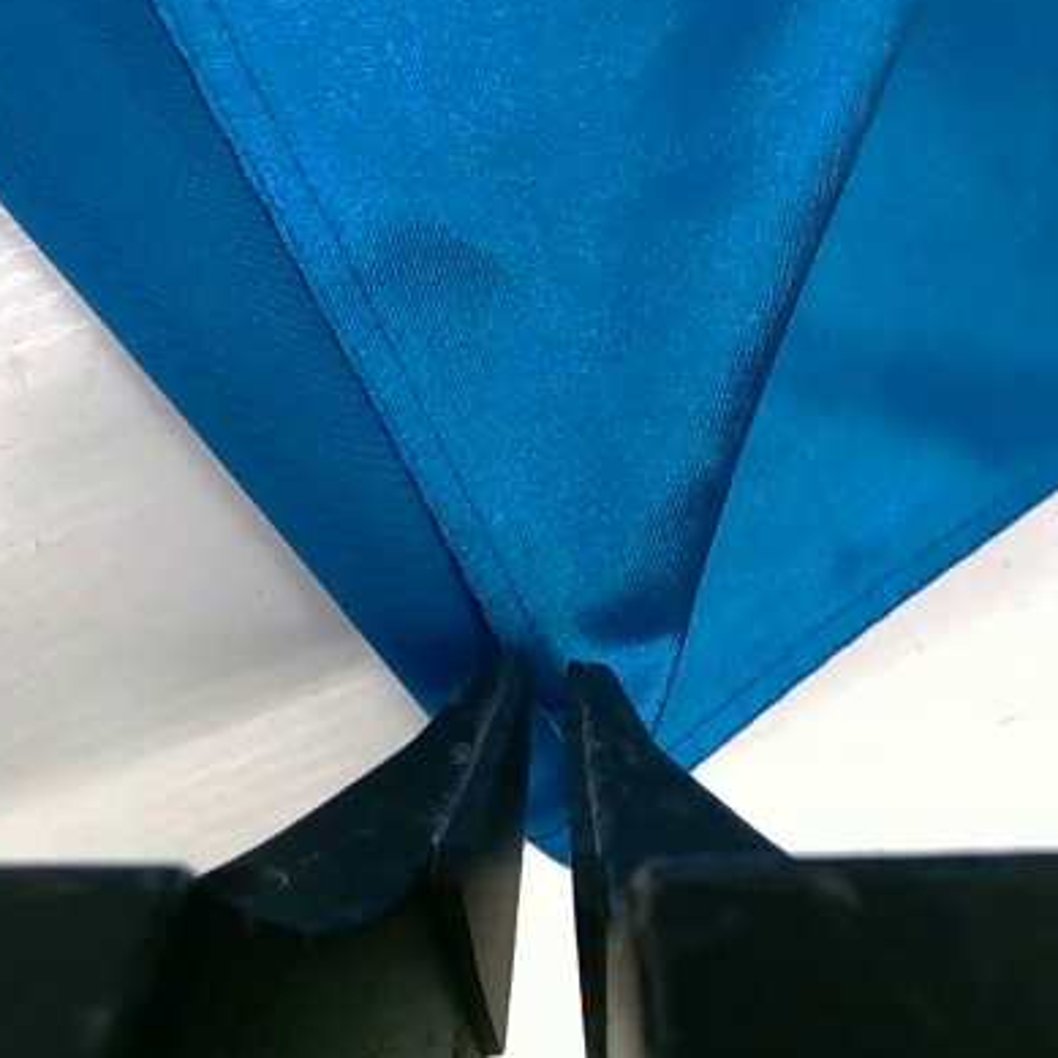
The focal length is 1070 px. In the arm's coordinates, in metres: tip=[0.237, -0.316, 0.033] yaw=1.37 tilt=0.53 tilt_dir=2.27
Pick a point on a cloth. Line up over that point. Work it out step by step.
Cloth: at (654, 267)
Spot straight below the gripper: (528, 650)
Error right in the picture ~ 0.022 m
Error up in the picture ~ 0.052 m
Picture right, in the arm's axes = (cos(yaw), sin(yaw)) = (cos(1.37), sin(1.37)) = (0.199, 0.980)
Picture up, in the arm's axes = (-sin(yaw), cos(yaw)) = (-0.980, 0.199)
Move = error right * picture right + error up * picture up = 0.022 * (0.199, 0.980) + 0.052 * (-0.980, 0.199) = (-0.047, 0.032) m
New position = tip + move = (0.237, -0.316) + (-0.047, 0.032) = (0.190, -0.284) m
Length of the move = sqrt((-0.047)**2 + 0.032**2) = 0.057 m
Lined up before the move (within 0.02 m)? 0.057 >= 0.02, so no
